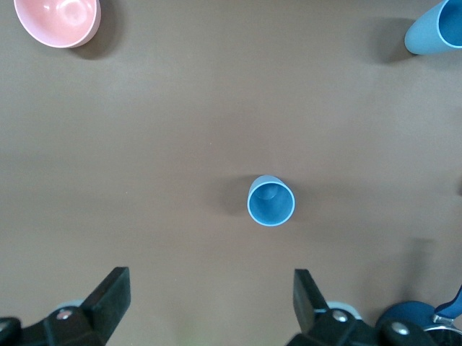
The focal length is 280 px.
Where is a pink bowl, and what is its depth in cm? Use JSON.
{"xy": [58, 23], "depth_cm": 49.4}
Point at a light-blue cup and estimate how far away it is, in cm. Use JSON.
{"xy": [271, 200], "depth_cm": 55.9}
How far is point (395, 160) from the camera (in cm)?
54.5
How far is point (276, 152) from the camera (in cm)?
54.8
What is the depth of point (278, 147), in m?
0.546
